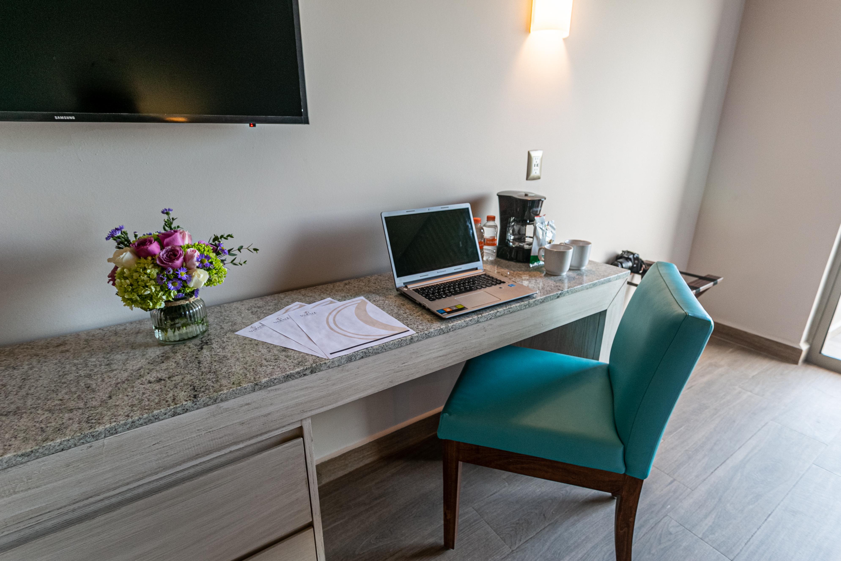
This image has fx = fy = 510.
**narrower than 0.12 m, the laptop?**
no

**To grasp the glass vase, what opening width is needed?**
Just about 0.12 m.

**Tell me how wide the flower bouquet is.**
About 0.27 m, judging by the image.

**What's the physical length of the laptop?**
I make the laptop about 0.41 m.

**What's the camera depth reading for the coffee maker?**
It's 1.64 m away.

